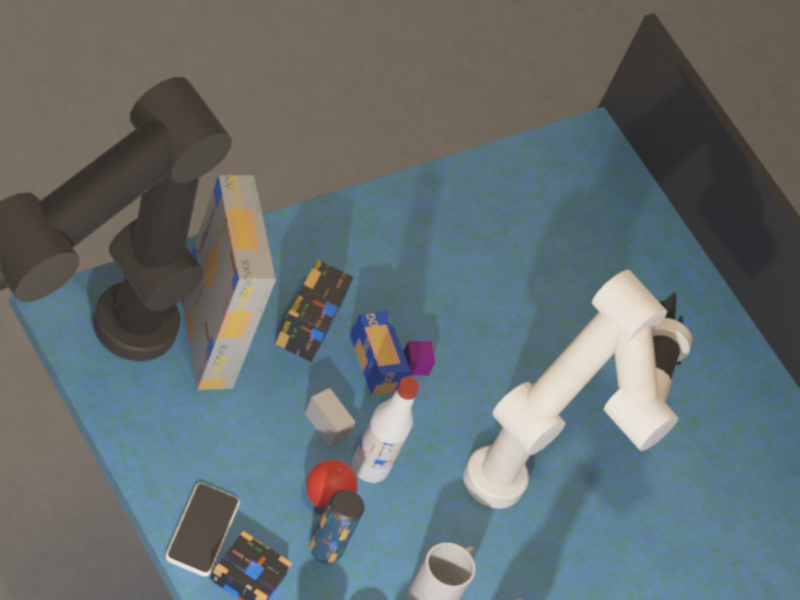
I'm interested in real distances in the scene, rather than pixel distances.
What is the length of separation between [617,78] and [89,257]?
106.1 centimetres

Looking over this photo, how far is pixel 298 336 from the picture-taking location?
4200mm

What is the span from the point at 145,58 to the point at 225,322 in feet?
4.684

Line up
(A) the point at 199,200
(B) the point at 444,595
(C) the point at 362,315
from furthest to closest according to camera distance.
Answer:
(A) the point at 199,200, (C) the point at 362,315, (B) the point at 444,595

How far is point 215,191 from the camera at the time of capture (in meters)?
4.032

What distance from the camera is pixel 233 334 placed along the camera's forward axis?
4.038 m

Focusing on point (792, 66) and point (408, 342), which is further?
point (792, 66)

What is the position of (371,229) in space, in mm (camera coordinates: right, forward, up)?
(-47, 4418, 115)

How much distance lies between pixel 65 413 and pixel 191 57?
89.1cm

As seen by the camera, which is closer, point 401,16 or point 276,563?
point 276,563

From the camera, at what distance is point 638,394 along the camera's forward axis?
3944 millimetres

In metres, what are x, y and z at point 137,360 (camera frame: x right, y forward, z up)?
(-0.403, 4.146, -0.093)

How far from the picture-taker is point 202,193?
5165 millimetres

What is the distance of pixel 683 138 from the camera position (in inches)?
178.60

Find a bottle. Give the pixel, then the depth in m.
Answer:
[386, 433], 4.029 m

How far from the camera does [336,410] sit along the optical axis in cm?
413.9

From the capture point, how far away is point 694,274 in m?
4.546

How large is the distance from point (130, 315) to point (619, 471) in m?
0.814
